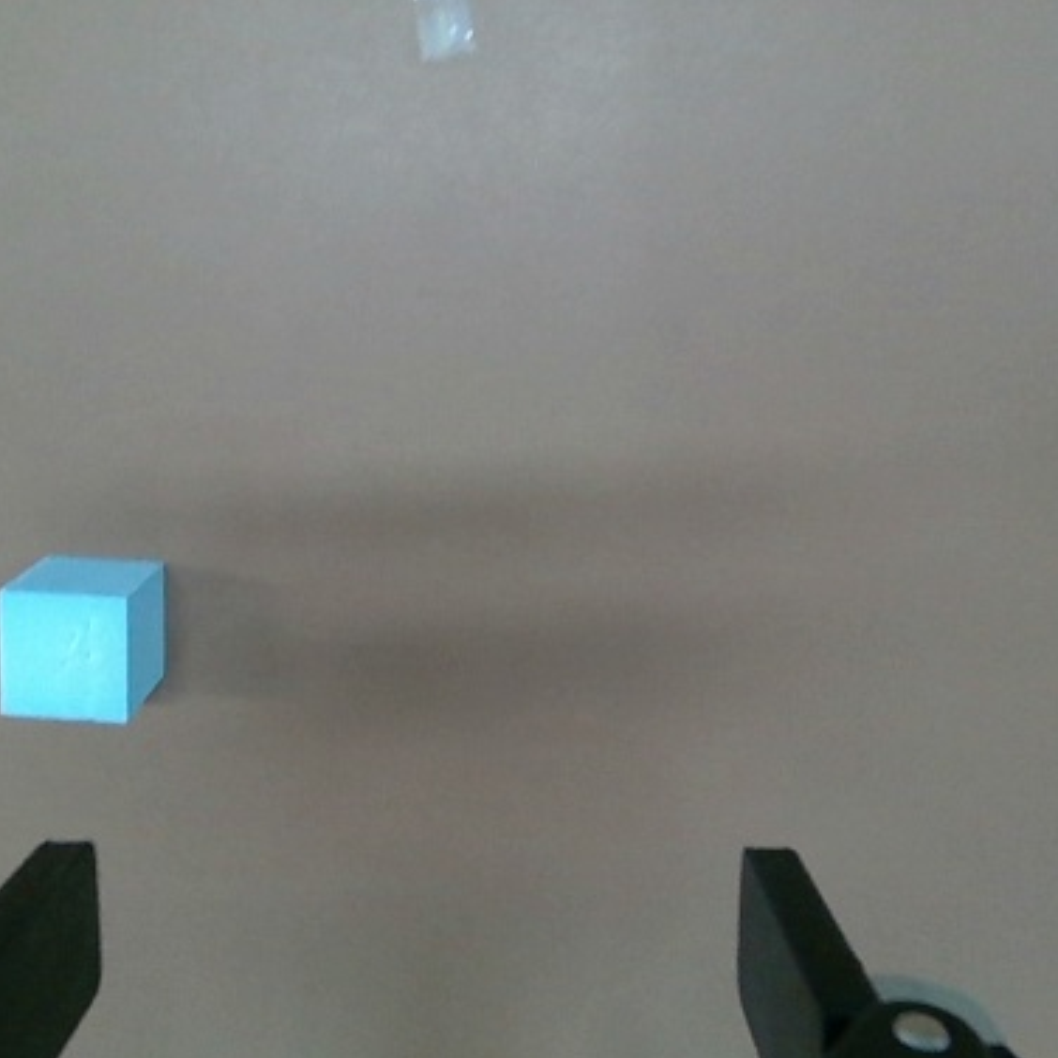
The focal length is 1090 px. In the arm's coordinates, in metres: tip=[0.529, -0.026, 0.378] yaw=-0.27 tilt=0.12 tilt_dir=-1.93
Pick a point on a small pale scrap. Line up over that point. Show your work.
Small pale scrap: pixel (443, 7)
Spot straight below the gripper: (479, 421)
Gap right in the picture ≈ -0.012 m
Gap up in the picture ≈ 0.192 m
Picture right, in the arm's axes = (cos(yaw), sin(yaw)) = (cos(-0.27), sin(-0.27)) = (0.964, -0.267)
Picture up, in the arm's axes = (-sin(yaw), cos(yaw)) = (0.267, 0.964)
Move = gap right × picture right + gap up × picture up = -0.012 × (0.964, -0.267) + 0.192 × (0.267, 0.964) = (0.040, 0.188) m
New position = tip + move = (0.529, -0.026) + (0.040, 0.188) = (0.569, 0.162) m
Distance to move = √(0.040² + 0.188²) = 0.192 m
Lined up before the move (within 0.02 m)? 0.192 ≥ 0.02, so no
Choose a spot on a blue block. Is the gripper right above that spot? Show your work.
Blue block: pixel (80, 620)
Spot straight below the gripper: (479, 421)
Gap right in the picture ≈ -0.186 m
Gap up in the picture ≈ -0.079 m
Picture right, in the arm's axes = (cos(yaw), sin(yaw)) = (cos(-0.27), sin(-0.27)) = (0.964, -0.267)
Picture up, in the arm's axes = (-sin(yaw), cos(yaw)) = (0.267, 0.964)
Move = gap right × picture right + gap up × picture up = -0.186 × (0.964, -0.267) + (-0.079) × (0.267, 0.964) = (-0.200, -0.026) m
New position = tip + move = (0.529, -0.026) + (-0.200, -0.026) = (0.329, -0.052) m
Distance to move = √((-0.200)² + (-0.026)²) = 0.202 m
Lined up (within 0.02 m)? 0.202 ≥ 0.02, so no
